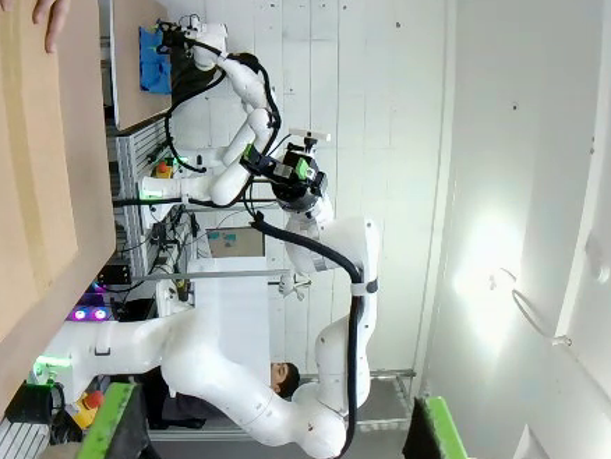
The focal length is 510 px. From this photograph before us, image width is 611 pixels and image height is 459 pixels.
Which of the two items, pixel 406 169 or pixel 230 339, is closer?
pixel 230 339

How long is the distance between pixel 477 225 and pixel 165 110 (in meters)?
2.074

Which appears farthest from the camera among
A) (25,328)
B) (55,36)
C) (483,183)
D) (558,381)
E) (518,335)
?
(483,183)

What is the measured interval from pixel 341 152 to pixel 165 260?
68.12 inches

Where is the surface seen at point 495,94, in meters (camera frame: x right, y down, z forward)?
(1.189, -0.849, 2.939)

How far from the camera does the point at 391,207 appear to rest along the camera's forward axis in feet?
12.196

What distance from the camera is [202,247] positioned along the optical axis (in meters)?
2.892

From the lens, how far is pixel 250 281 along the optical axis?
210.1 centimetres

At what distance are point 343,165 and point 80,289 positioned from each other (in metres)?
2.850

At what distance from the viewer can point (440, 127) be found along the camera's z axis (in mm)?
3574

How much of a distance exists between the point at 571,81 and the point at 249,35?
207.5 cm

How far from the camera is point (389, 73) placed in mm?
3433

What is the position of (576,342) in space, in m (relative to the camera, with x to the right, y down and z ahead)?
(1.333, 0.514, 2.185)

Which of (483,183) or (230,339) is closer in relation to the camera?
(230,339)

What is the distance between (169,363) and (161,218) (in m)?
1.237

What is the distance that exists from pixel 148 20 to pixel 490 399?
9.495ft

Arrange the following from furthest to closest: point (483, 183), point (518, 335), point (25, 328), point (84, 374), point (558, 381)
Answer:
1. point (483, 183)
2. point (518, 335)
3. point (558, 381)
4. point (84, 374)
5. point (25, 328)

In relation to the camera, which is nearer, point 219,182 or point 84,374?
point 84,374

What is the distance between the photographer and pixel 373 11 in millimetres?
3296

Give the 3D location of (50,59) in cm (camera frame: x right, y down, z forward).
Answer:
(-29.8, -21.1, 53.2)

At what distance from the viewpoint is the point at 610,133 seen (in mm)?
1965

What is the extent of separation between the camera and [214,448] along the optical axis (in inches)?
129.26

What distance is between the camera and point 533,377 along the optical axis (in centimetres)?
250.6
